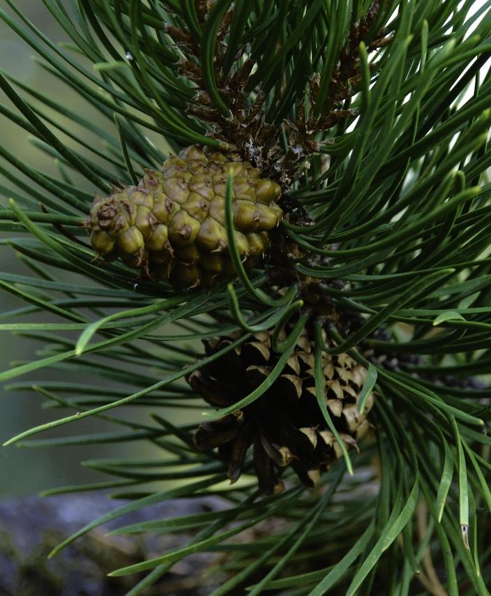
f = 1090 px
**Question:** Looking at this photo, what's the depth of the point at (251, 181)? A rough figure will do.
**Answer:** 0.27 m

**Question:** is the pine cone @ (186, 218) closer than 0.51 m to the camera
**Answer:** yes

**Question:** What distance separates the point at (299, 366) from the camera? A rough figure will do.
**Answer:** 0.29 m

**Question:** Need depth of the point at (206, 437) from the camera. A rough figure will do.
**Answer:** 0.30 m

